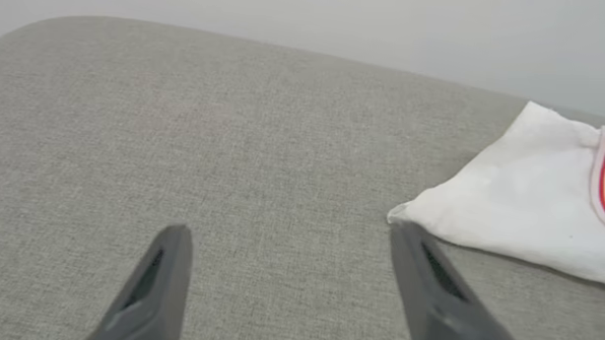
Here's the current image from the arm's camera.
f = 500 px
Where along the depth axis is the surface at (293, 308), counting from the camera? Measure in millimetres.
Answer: 228 mm
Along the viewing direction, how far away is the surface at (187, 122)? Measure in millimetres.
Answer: 335 mm
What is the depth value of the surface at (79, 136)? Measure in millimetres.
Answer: 310 mm
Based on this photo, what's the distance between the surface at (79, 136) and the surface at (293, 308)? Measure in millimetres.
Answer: 179 mm
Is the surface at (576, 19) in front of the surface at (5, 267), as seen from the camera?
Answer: No
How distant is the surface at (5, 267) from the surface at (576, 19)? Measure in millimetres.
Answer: 634 mm
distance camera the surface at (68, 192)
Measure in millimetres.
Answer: 269 mm
